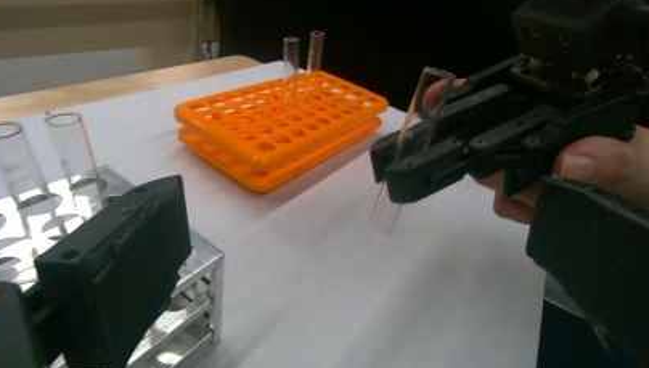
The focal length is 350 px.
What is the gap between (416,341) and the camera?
0.234 m

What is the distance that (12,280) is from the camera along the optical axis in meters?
0.136

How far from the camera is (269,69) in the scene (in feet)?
1.978

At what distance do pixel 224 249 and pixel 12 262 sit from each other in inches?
5.35

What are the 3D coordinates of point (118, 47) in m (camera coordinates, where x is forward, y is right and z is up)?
(1.511, -0.909, 0.601)

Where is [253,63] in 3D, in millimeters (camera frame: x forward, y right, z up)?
(675, -139, 234)

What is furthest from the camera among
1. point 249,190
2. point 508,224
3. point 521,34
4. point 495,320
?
point 508,224

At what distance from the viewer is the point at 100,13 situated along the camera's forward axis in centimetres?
139.1

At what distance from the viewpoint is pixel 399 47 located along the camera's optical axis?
1114mm

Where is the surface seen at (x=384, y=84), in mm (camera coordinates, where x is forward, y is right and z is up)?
(1190, 205, 340)

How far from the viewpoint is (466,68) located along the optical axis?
3.298 feet

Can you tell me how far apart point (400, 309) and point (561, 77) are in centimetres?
17.6

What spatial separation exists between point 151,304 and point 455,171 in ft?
0.460

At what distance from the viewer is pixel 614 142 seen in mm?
166

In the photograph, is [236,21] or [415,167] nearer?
[415,167]

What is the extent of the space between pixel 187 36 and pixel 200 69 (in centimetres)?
134.1

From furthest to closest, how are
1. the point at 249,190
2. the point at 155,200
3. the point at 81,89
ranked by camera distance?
the point at 81,89 > the point at 249,190 > the point at 155,200

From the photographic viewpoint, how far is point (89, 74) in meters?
1.481

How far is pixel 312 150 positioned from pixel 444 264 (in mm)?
169

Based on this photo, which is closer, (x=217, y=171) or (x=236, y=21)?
(x=217, y=171)

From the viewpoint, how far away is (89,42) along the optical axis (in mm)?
1415

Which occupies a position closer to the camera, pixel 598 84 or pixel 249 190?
pixel 598 84

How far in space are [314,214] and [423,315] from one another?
0.412ft
